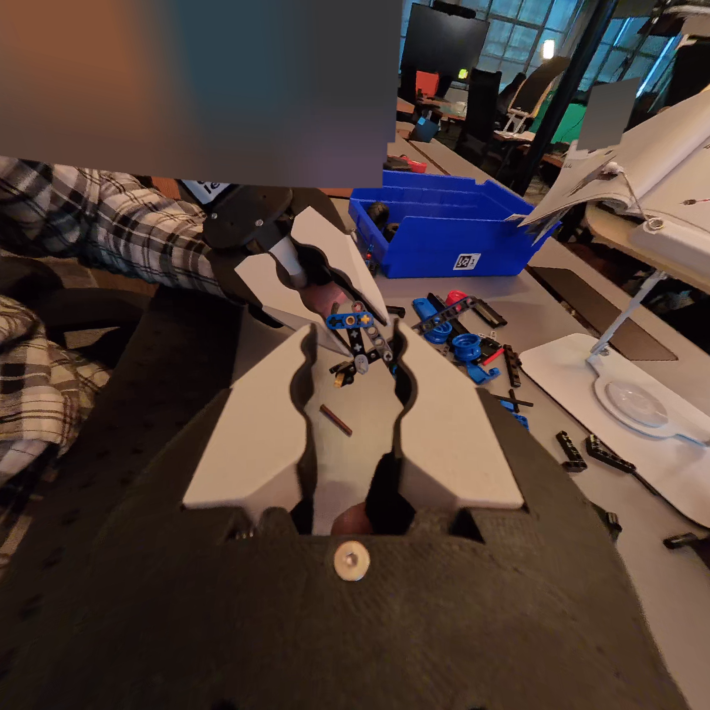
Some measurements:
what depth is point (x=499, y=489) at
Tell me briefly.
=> Roughly 0.06 m from the viewpoint.
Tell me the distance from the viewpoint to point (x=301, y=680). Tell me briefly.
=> Estimated at 0.04 m.
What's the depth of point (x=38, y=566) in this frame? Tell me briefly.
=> 0.17 m from the camera.
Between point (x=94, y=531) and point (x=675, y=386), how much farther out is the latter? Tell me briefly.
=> Around 0.21 m deeper.
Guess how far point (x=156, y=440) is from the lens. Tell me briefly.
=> Roughly 0.22 m.
